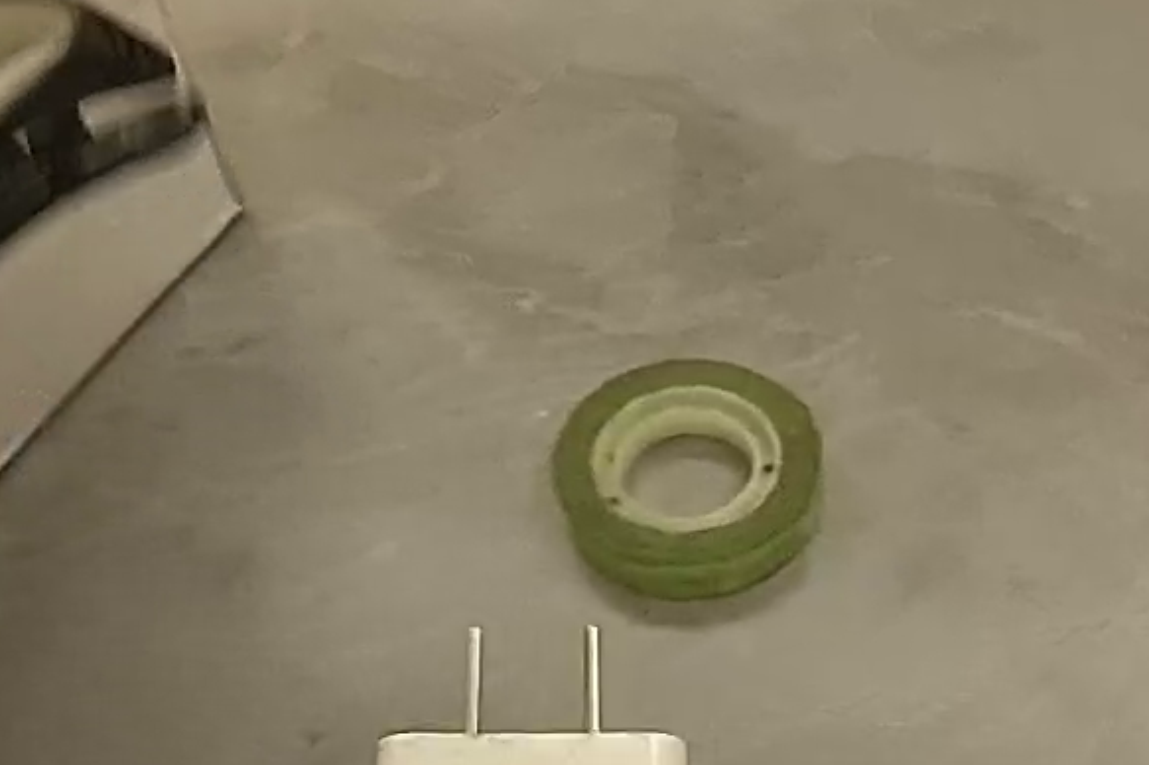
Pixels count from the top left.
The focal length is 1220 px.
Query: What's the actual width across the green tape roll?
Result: around 48 millimeters
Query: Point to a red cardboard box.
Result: I can't find the red cardboard box in this picture.
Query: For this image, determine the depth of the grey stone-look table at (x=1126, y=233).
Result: around 244 millimeters
